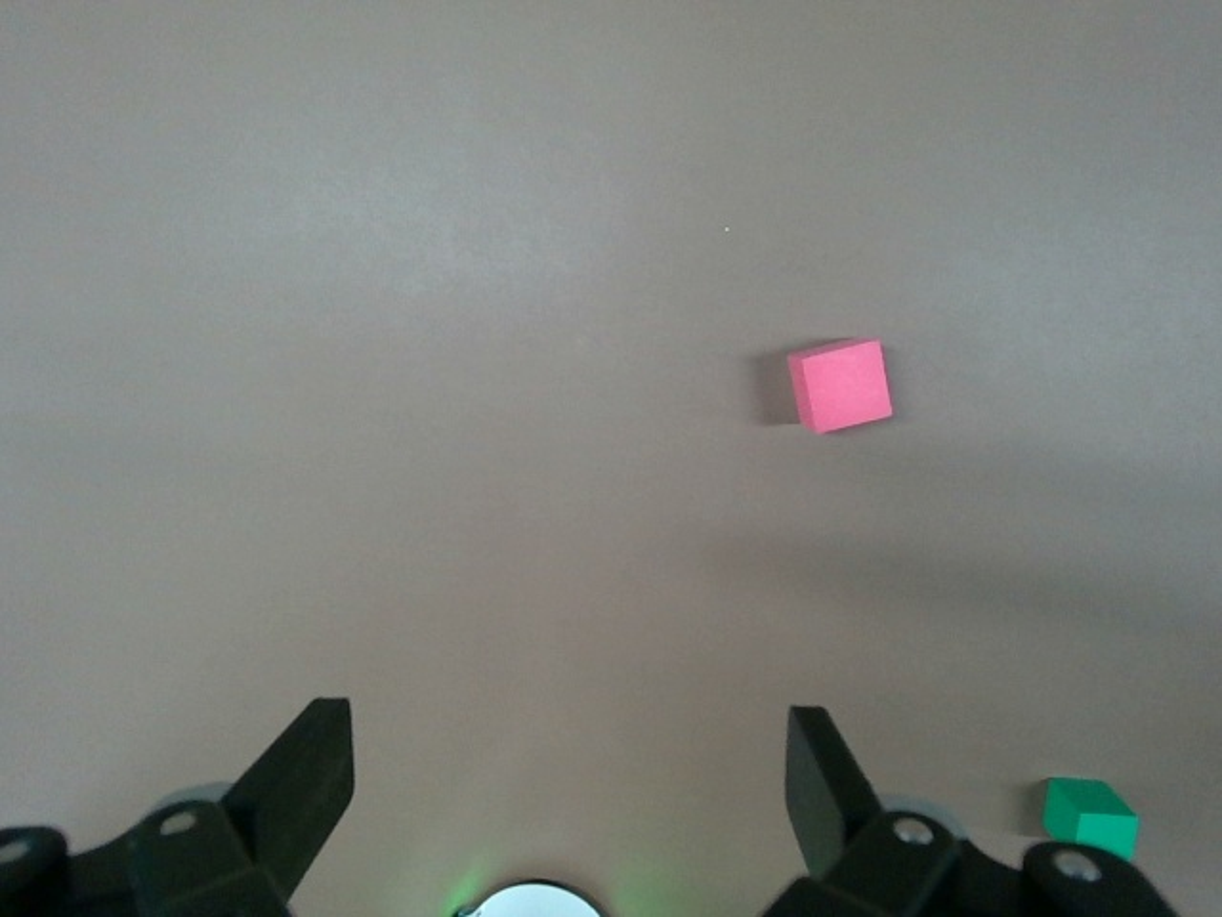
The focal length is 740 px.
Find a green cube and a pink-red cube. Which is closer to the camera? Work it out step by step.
Green cube: at (1083, 810), depth ≈ 63.4 cm
Pink-red cube: at (842, 390), depth ≈ 56.1 cm
Depths: 56.1 < 63.4
Closer: pink-red cube
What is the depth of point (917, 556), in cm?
64.3
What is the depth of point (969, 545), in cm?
63.9
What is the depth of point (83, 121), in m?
0.610
